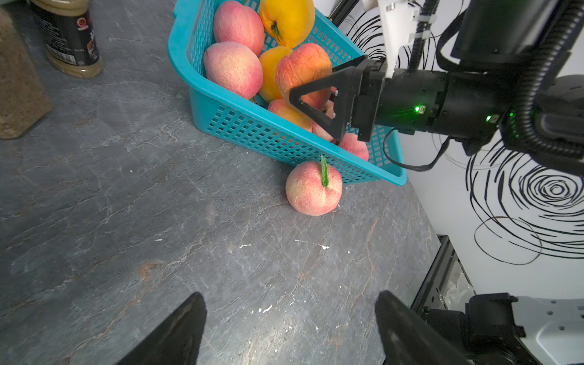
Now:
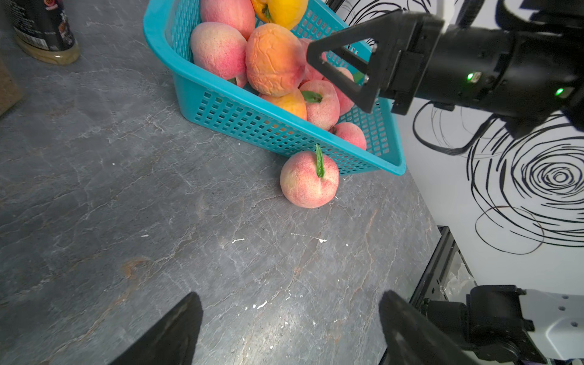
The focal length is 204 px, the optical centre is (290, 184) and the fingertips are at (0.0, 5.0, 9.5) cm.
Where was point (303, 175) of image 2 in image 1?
[309, 184]
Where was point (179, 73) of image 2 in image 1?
[196, 88]
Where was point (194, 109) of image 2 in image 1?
[207, 121]
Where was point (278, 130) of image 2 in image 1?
[285, 141]
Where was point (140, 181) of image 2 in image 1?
[155, 187]
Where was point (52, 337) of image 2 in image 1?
[73, 334]
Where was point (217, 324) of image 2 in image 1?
[224, 326]
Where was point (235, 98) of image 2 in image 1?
[247, 112]
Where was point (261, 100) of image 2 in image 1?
[271, 114]
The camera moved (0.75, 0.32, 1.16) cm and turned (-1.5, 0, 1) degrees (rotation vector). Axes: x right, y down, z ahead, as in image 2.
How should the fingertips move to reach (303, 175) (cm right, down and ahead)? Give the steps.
In image 1: (309, 184)
Lens distortion: small
Without the rotation = (309, 184) rotated by (1.5, 0, -1) degrees = (309, 178)
Disparity in x = 309 − 303 = 6 px, too small to triangulate
Depth by eye ≈ 25.0 cm
Right of the camera = (x − centre x) × depth / focal length = (303 − 290) × 25.0 / 204 = 1.6 cm
Down from the camera = (y − centre y) × depth / focal length = (175 − 184) × 25.0 / 204 = -1.1 cm
Offset = (right, down, depth) − fingertips = (1.6, -1.1, 25.0) − (0.0, 5.0, 9.5) = (1.6, -6.1, 15.5) cm
Between the fingers? no
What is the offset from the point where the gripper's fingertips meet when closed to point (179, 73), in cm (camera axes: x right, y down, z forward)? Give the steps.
In image 1: (196, 88)
Lens distortion: small, but non-square pixels can throw off triangulation
Depth by eye ≈ 15.2 cm
Right of the camera ≈ -8.3 cm
Down from the camera ≈ -7.8 cm
Offset = (right, down, depth) − fingertips = (-8.3, -7.8, 15.2) − (0.0, 5.0, 9.5) = (-8.3, -12.8, 5.7) cm
Between the fingers? no
